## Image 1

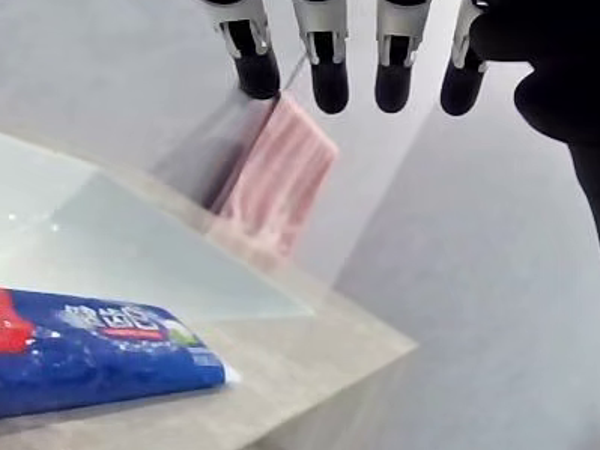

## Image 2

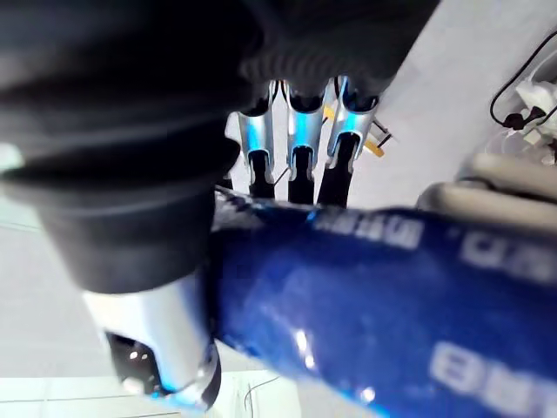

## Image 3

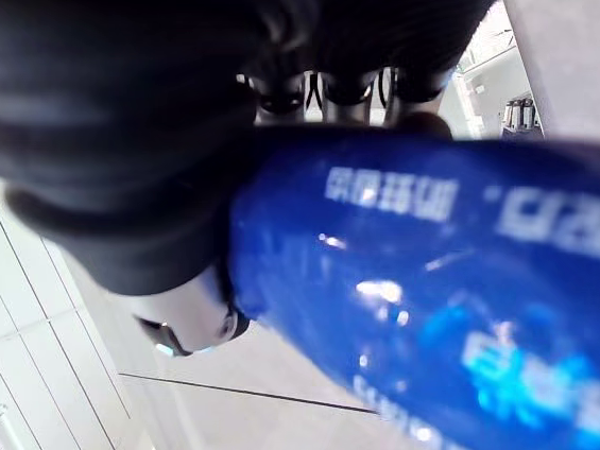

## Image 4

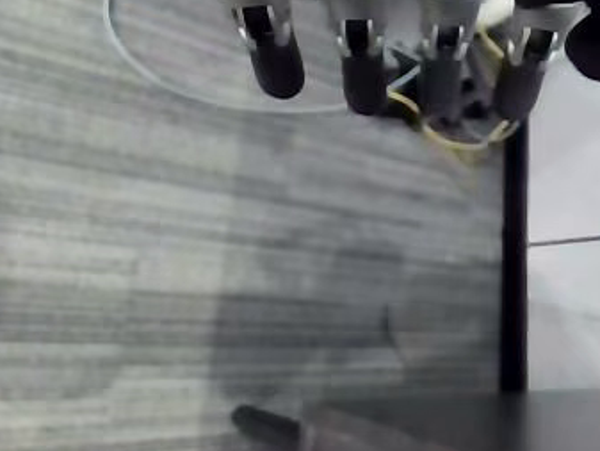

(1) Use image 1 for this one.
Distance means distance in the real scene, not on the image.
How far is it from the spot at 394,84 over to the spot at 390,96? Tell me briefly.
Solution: Looks like 0.8 cm.
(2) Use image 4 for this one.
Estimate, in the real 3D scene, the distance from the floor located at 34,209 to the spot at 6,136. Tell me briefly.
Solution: Straight line: 8.0 cm.
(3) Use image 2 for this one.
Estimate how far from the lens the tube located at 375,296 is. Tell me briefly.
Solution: Approximately 7.9 cm.
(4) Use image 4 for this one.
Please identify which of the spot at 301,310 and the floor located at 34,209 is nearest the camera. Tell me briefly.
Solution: The floor located at 34,209, I think.
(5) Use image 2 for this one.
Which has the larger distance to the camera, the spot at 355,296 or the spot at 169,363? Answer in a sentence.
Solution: The spot at 169,363 is further away.
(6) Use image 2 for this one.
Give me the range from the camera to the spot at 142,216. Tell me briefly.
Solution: Around 6.4 cm.
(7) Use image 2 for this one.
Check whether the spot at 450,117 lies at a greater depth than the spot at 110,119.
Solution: yep
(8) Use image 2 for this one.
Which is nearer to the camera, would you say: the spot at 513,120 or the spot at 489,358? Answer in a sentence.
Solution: The nearer one is the spot at 489,358.
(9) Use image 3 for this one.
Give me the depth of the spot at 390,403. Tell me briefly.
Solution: Maybe 6.1 cm.
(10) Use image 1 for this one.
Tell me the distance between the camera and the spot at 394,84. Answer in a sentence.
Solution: I'd estimate 17.8 cm.
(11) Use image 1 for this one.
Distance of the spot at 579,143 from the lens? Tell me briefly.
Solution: Roughly 6.8 cm from the viewpoint.
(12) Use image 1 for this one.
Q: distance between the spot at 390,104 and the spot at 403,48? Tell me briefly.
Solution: Close to 3.4 cm.
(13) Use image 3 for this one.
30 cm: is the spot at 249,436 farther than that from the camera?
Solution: yep
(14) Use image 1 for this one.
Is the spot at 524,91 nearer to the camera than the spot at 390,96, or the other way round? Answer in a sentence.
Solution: That's the spot at 524,91.
